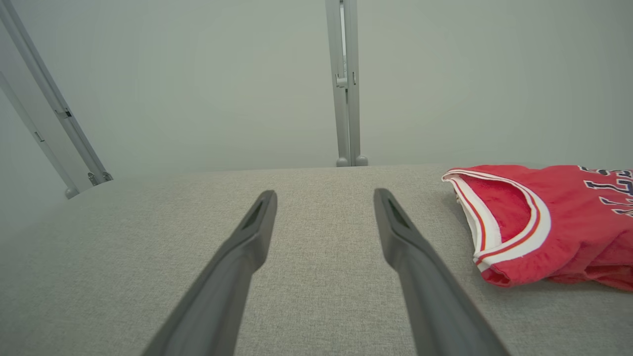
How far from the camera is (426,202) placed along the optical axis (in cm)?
35.5

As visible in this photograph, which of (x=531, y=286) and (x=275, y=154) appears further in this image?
(x=275, y=154)

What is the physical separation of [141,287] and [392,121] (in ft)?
2.330

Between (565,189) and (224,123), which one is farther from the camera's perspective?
(224,123)

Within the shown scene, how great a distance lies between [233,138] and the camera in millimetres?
839

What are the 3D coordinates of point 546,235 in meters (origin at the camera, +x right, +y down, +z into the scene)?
(0.212, 0.055, 0.216)

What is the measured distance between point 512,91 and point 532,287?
2.116 feet

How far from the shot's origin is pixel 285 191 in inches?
16.77

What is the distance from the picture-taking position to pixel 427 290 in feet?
0.217

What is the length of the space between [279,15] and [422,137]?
0.543m

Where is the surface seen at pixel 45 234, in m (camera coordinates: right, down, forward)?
(-0.485, 0.104, 0.408)

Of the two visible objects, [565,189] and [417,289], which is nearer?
[417,289]

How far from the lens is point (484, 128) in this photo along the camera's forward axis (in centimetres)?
71.9

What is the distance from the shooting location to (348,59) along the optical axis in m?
0.675

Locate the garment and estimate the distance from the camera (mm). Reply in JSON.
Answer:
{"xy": [548, 222], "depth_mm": 227}

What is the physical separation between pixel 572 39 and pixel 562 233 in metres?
0.688

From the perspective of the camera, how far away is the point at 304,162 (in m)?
0.849

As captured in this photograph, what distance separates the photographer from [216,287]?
63 mm
